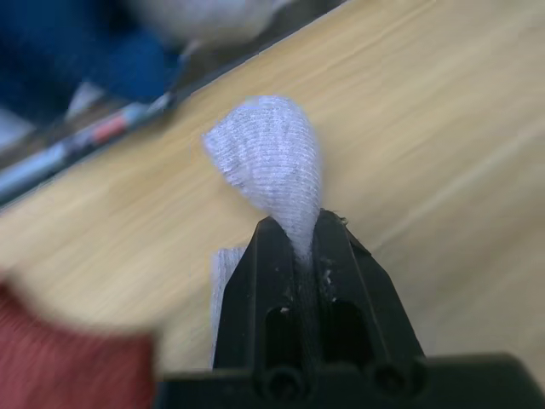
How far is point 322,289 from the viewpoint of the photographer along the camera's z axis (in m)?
0.07

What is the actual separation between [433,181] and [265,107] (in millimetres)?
64

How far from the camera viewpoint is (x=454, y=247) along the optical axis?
107mm

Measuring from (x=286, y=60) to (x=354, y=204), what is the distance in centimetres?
7.8

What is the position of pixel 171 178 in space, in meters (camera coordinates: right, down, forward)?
(-0.042, -0.009, 0.133)

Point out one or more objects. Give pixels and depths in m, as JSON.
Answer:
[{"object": "grey sock", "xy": [273, 162], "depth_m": 0.093}]

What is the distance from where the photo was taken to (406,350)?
58 mm

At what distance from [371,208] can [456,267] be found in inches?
1.25

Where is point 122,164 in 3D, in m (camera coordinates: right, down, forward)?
(-0.065, -0.015, 0.140)

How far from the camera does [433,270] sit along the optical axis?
0.345ft

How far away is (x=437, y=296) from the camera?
0.10m

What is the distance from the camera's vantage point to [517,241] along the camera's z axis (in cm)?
10.6

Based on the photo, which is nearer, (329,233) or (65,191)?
(329,233)

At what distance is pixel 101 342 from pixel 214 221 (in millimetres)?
55

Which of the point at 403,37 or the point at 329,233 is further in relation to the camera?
the point at 403,37

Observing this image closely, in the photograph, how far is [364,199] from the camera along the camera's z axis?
0.382 feet

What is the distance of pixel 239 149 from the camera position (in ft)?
0.32
